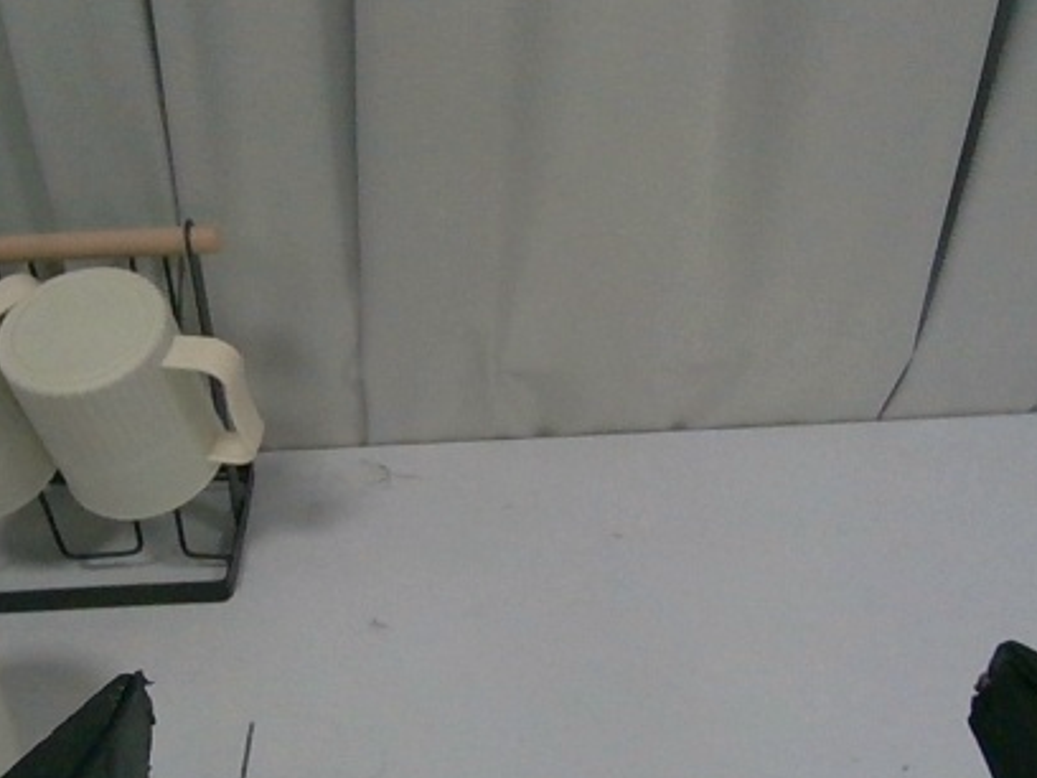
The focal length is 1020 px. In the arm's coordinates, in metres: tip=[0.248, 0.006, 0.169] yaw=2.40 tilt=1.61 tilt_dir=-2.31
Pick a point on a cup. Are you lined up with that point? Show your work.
Cup: at (97, 362)
Going straight down, the gripper lands: below the picture
Error right in the picture ≈ -0.156 m
Error up in the picture ≈ 0.317 m
Picture right, in the arm's axes = (cos(yaw), sin(yaw)) = (cos(2.40), sin(2.40)) = (-0.737, 0.675)
Picture up, in the arm's axes = (-sin(yaw), cos(yaw)) = (-0.675, -0.737)
Move = error right × picture right + error up × picture up = -0.156 × (-0.737, 0.675) + 0.317 × (-0.675, -0.737) = (-0.099, -0.339) m
New position = tip + move = (0.248, 0.006) + (-0.099, -0.339) = (0.149, -0.333) m
Length of the move = √((-0.099)² + (-0.339)²) = 0.353 m
Lined up (within 0.02 m)? 0.353 ≥ 0.02, so no
